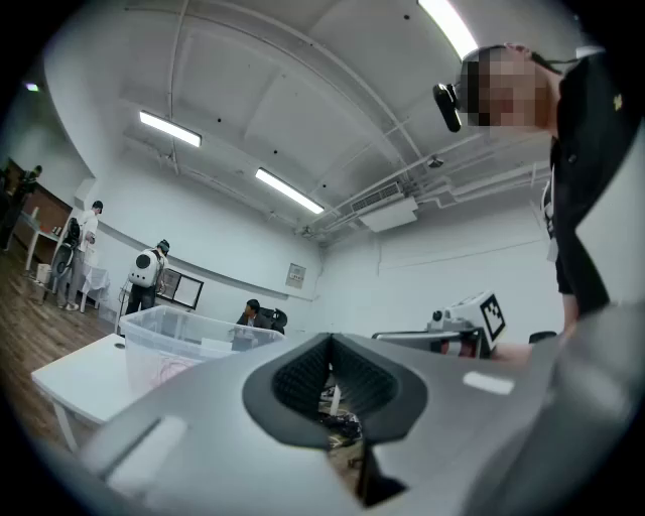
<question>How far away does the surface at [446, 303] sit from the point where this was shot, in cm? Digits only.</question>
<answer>168.5</answer>
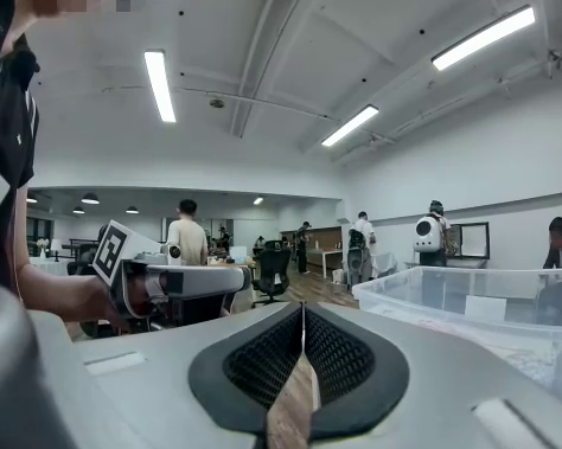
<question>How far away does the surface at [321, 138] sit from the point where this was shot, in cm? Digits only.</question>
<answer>338.6</answer>
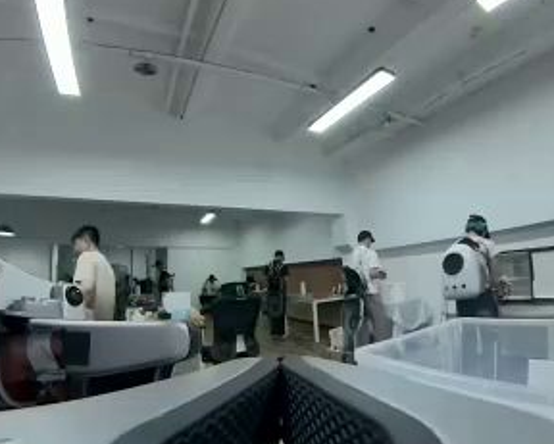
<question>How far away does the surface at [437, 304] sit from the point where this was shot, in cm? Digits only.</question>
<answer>345.1</answer>
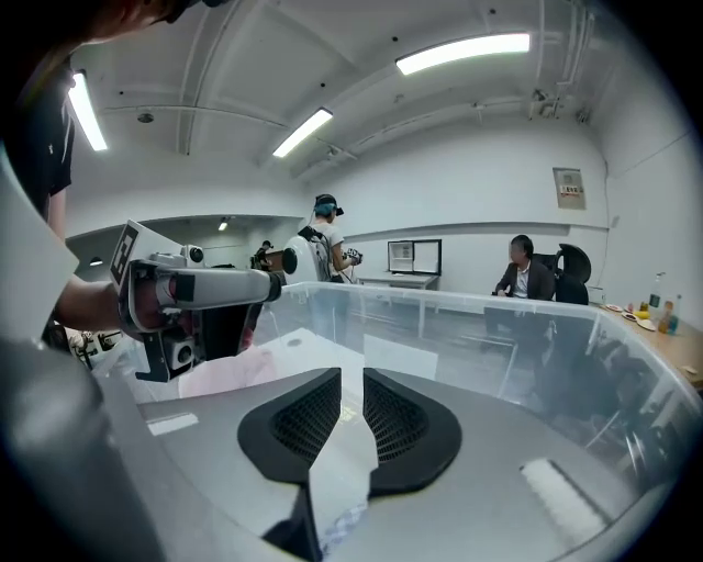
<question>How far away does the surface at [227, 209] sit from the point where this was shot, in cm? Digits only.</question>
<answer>264.8</answer>
